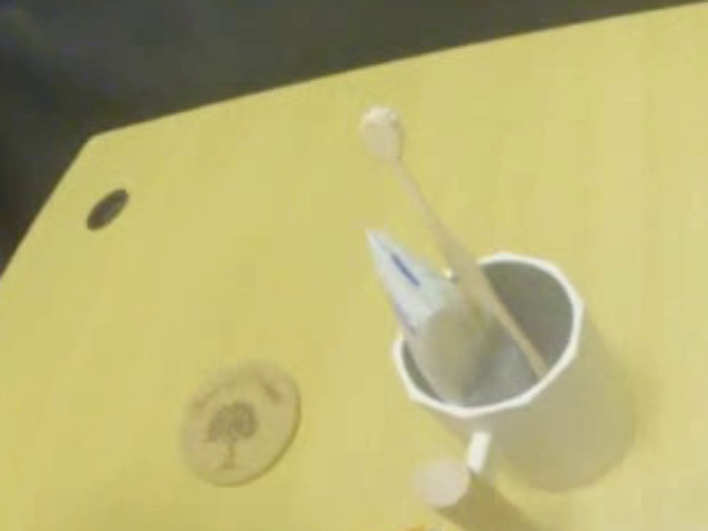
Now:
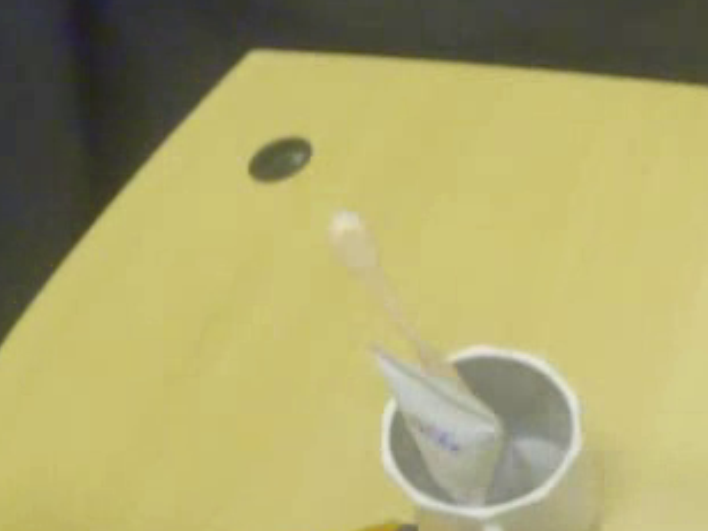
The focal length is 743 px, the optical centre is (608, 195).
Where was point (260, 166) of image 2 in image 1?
[94, 218]
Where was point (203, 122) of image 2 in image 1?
[59, 200]
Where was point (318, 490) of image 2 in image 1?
[134, 452]
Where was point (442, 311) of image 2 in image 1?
[216, 291]
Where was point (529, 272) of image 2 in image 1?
[279, 243]
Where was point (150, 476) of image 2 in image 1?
[30, 477]
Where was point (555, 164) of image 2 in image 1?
[302, 156]
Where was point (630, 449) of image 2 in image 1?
[353, 361]
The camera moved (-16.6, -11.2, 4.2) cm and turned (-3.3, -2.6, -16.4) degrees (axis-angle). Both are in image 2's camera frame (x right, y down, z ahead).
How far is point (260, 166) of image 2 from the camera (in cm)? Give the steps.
Match in image 1: (94, 218)
Lens distortion: too large to triangulate
Depth by eye ≈ 57.1 cm
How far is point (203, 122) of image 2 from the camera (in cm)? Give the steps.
Match in image 1: (59, 200)
Lens distortion: too large to triangulate
Depth by eye ≈ 62.5 cm
